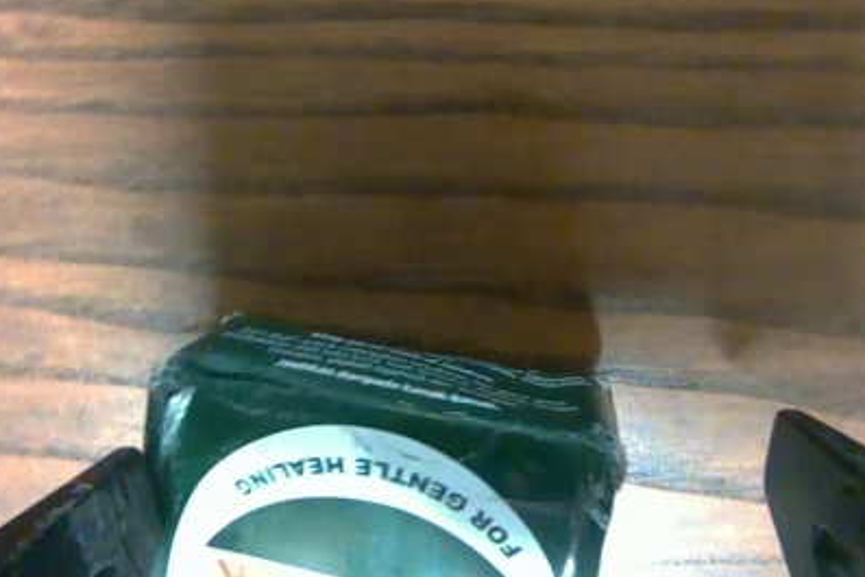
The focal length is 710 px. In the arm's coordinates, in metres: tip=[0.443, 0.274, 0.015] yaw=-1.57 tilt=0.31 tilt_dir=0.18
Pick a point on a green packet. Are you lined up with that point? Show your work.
Green packet: pixel (391, 477)
Spot straight below the gripper: (434, 493)
Error right in the image ≈ -0.004 m
Error up in the image ≈ 0.009 m
Image right, in the arm's axes = (cos(yaw), sin(yaw)) = (cos(-1.57), sin(-1.57)) = (0.001, -1.000)
Image up, in the arm's axes = (-sin(yaw), cos(yaw)) = (1.000, 0.001)
Move = error right * image right + error up * image up = -0.004 * (0.001, -1.000) + 0.009 * (1.000, 0.001) = (0.009, 0.004) m
Target = tip + move = (0.443, 0.274) + (0.009, 0.004) = (0.452, 0.278) m
Length of the move = sqrt(0.009^2 + 0.004^2) = 0.010 m
Lined up (within 0.02 m)? 0.010 < 0.02, so yes
